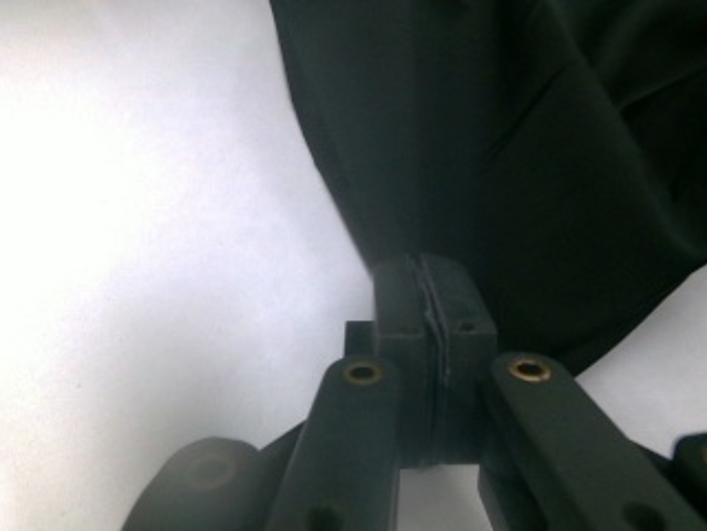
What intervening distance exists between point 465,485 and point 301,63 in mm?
127

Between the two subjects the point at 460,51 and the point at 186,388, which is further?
the point at 460,51

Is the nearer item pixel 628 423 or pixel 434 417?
pixel 434 417

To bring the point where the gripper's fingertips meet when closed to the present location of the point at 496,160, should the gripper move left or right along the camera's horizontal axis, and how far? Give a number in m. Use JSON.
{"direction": "right", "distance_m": 0.022}

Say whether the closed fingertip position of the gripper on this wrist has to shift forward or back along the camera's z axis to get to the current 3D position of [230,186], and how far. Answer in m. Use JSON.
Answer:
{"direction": "forward", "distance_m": 0.027}

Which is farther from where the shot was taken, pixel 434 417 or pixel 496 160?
pixel 496 160

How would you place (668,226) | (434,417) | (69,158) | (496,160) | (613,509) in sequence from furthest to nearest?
(69,158)
(496,160)
(668,226)
(434,417)
(613,509)

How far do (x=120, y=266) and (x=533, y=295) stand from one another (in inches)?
4.12

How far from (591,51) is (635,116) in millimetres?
29

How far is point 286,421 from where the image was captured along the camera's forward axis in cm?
11.1

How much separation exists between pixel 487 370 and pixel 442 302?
13 millimetres

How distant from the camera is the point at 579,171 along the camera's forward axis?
10.8cm

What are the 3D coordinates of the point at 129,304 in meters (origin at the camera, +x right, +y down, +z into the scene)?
(-0.057, 0.010, 0.126)

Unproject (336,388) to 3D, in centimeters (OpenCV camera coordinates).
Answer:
(-0.2, 1.7, 6.5)

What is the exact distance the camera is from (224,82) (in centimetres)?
15.6

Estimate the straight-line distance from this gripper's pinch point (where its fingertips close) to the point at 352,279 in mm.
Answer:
17

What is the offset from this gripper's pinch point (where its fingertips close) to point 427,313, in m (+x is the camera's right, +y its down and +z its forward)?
(-0.001, 0.002, -0.031)

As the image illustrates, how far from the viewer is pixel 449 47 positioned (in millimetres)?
143

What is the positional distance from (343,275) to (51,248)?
3.18 inches

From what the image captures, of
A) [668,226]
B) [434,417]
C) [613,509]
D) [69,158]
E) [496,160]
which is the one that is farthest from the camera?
[69,158]

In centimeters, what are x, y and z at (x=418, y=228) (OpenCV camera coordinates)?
(1.5, -0.8, 10.8)

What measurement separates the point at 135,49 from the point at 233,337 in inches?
4.37

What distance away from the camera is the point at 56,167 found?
0.15 meters

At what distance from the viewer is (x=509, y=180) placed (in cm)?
11.4

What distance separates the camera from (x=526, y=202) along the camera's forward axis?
0.11 metres

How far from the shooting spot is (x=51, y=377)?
0.389ft

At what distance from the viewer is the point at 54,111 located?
0.510 feet
